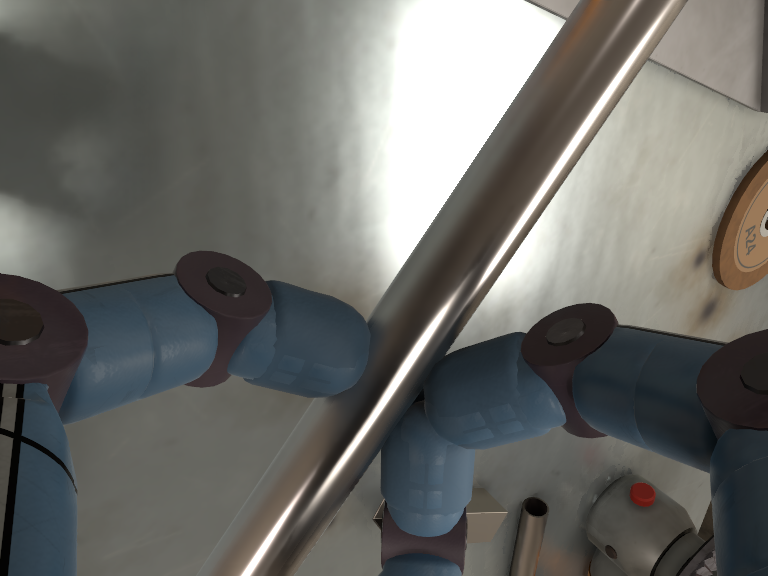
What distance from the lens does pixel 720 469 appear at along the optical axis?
0.234 feet

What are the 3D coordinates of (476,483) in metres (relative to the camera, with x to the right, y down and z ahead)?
(0.051, 0.107, 0.351)

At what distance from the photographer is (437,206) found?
248 mm

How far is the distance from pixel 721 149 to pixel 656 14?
0.270m

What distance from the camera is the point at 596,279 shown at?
1.082 feet

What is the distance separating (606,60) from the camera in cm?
10.8

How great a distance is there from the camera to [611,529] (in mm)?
433

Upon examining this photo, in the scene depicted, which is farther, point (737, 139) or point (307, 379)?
point (737, 139)

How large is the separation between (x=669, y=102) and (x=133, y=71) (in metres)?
0.240

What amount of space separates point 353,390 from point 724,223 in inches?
13.12

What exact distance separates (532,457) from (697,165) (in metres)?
0.184

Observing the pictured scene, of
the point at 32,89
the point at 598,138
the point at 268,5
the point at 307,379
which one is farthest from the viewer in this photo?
the point at 598,138

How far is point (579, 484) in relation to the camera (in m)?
0.423

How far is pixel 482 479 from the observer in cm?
35.3

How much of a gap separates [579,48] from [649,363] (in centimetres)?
5.5

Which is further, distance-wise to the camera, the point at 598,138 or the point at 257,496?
the point at 598,138

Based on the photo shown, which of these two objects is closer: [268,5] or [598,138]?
[268,5]

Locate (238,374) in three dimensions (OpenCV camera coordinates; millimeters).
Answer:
(-24, 14, 106)

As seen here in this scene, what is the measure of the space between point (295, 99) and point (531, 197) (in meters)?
0.108

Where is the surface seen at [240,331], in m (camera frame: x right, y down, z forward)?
(-0.022, 0.007, 0.100)

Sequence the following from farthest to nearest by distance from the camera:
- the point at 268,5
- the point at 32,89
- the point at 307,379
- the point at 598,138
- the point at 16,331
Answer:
the point at 598,138 → the point at 268,5 → the point at 32,89 → the point at 307,379 → the point at 16,331

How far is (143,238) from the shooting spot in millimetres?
189

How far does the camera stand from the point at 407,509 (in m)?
0.121
